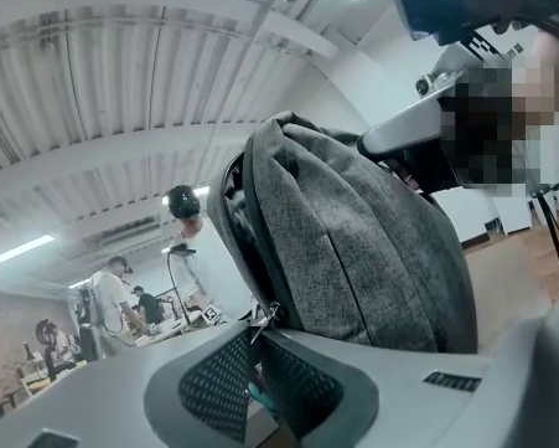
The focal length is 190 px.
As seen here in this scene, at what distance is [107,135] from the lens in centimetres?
146.6

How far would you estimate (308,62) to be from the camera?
2.194 metres

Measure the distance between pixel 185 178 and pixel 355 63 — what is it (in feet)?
10.653

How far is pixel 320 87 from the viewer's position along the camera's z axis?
234.7cm

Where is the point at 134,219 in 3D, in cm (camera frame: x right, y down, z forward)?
(-266.1, -9.9, 285.0)

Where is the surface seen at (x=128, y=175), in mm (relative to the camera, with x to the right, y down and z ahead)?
(-2256, -750, 2241)

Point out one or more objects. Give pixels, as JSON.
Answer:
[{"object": "backpack", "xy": [361, 246]}]

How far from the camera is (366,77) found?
1.768 meters

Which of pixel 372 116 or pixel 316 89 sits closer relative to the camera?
pixel 372 116

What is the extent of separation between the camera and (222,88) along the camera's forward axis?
1.933 m

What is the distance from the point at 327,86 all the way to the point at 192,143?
6.616 feet

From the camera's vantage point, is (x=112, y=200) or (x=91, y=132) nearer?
(x=91, y=132)

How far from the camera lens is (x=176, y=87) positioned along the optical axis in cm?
156.2

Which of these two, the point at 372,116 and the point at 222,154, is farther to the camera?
the point at 222,154

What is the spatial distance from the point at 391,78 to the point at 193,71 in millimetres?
2103

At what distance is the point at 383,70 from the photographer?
162.3 centimetres

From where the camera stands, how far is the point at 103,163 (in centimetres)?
145.8

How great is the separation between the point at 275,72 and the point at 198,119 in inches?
48.16
